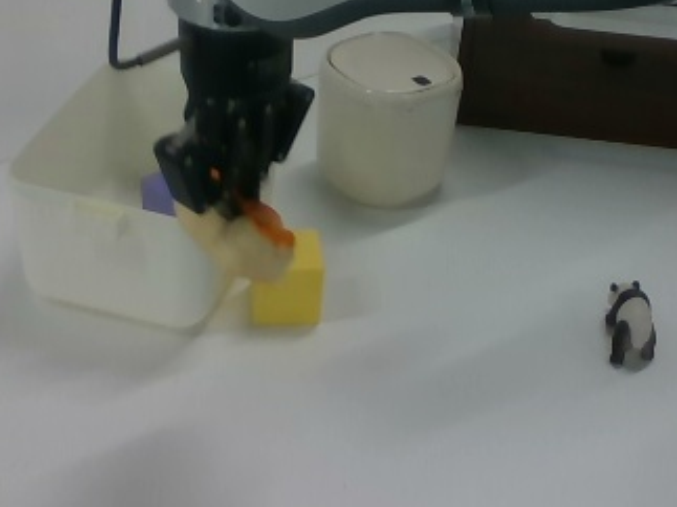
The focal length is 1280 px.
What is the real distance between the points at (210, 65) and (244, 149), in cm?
8.0
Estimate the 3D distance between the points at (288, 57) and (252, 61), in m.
0.032
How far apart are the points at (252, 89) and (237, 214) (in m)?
0.123
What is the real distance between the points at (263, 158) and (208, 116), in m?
0.074
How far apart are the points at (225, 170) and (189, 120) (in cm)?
6.2
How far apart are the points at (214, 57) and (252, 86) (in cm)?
3.2
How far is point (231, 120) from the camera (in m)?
0.846
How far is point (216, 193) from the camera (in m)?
0.873
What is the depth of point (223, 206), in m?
0.902
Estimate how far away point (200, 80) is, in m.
0.819
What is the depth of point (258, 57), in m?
0.806
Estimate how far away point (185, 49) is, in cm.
81.6
